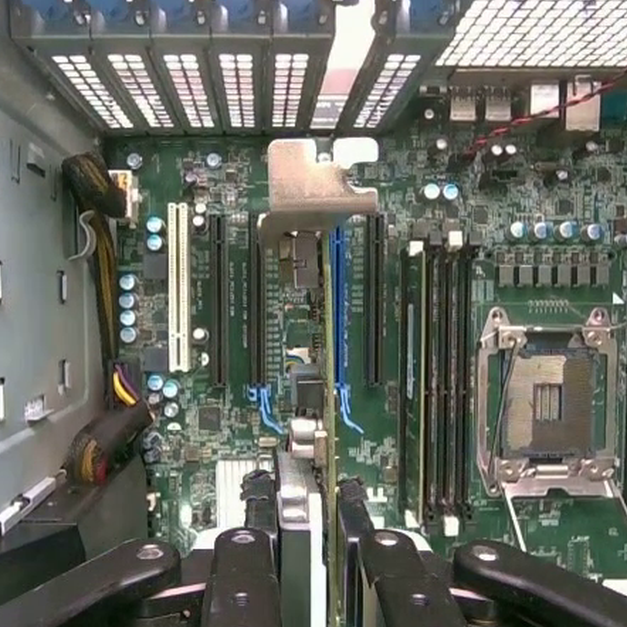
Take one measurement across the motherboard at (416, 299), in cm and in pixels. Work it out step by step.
Actual span ≈ 22.3 cm
Edge pixels: (412, 110), (422, 534)
Span in pixels = √((422 − 412)² + (534 − 110)²) = 424 px
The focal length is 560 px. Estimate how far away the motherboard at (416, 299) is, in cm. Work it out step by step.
Depth = focal length × actual span ÷ span in pixels = 560 × 22.3 ÷ 424 = 29.5 cm
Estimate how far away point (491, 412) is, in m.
0.299
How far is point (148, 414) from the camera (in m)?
0.247
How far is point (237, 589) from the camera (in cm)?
8.9
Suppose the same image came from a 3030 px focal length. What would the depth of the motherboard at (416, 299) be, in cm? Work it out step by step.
Depth = focal length × actual span ÷ span in pixels = 3030 × 22.3 ÷ 424 = 159.4 cm
